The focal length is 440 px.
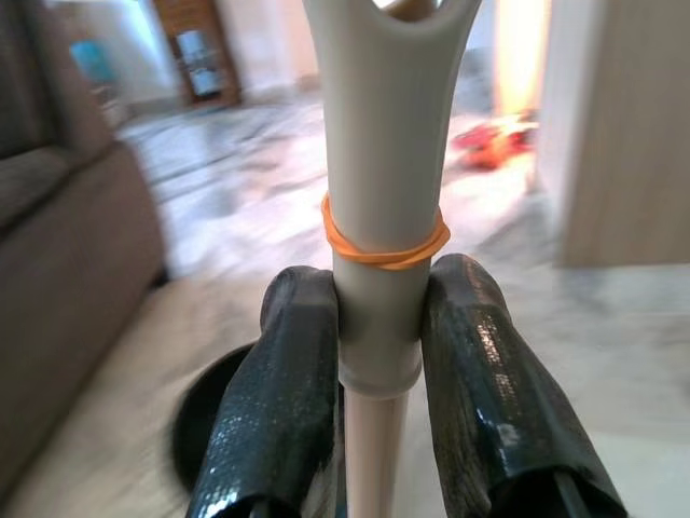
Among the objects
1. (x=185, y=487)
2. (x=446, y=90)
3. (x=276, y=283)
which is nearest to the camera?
(x=446, y=90)

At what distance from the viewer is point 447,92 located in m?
0.067

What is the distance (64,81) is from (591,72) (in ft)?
3.695

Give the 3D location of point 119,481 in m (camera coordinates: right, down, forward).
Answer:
(-0.465, 0.454, 0.897)

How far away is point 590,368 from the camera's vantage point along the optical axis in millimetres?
903

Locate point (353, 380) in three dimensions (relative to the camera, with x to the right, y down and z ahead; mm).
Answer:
(1, 29, 106)

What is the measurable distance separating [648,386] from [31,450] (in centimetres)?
123.7

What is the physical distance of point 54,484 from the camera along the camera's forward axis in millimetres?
921

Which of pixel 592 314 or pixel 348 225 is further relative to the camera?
pixel 592 314

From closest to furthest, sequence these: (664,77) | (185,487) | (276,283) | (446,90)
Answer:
(446,90)
(276,283)
(185,487)
(664,77)

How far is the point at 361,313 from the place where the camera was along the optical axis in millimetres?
90

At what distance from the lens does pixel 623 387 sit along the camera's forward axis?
34.13 inches

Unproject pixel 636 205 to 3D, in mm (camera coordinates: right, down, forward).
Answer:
(657, -123, 992)

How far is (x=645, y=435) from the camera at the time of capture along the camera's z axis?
813 mm

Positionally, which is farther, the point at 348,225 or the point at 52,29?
the point at 52,29

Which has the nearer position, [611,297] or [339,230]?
[339,230]

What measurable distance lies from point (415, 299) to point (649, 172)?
1.080 metres

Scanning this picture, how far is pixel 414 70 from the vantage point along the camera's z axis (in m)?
0.062

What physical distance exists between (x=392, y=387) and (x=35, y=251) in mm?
993

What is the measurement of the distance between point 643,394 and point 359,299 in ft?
3.247

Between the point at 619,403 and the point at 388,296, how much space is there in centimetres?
96.3

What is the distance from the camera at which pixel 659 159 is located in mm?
922

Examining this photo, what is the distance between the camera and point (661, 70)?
0.841m
